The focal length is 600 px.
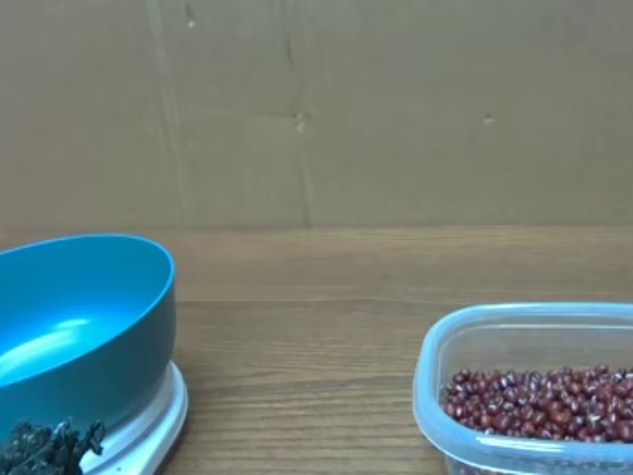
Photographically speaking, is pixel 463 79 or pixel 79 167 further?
pixel 79 167

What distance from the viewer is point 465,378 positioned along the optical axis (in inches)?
13.06

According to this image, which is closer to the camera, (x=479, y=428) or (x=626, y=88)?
(x=479, y=428)

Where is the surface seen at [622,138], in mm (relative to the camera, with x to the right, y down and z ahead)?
(296, -96, 548)

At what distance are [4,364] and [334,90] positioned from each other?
374 millimetres

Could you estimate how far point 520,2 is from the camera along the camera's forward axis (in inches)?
20.66

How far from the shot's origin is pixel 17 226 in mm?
763

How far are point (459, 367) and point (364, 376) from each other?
9.2 centimetres

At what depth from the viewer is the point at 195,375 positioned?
439 mm

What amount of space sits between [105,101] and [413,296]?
15.83 inches

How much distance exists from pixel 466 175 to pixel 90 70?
412mm

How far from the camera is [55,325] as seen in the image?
0.42 meters

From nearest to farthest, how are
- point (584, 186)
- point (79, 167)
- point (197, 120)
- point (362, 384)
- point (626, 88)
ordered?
point (362, 384) < point (626, 88) < point (584, 186) < point (197, 120) < point (79, 167)

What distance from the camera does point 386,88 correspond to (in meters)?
0.59

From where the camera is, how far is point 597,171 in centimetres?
56.5

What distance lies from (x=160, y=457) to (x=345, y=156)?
0.37 m

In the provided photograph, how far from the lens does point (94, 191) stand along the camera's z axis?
0.72 m

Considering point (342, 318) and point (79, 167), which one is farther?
point (79, 167)

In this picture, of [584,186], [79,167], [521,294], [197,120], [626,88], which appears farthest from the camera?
[79,167]

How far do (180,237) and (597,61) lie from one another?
0.47 m

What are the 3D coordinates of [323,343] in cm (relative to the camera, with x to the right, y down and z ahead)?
(0.7, 8.1, 45.4)

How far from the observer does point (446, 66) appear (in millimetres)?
563

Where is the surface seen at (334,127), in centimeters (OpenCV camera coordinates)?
(2.1, -11.3, 61.6)
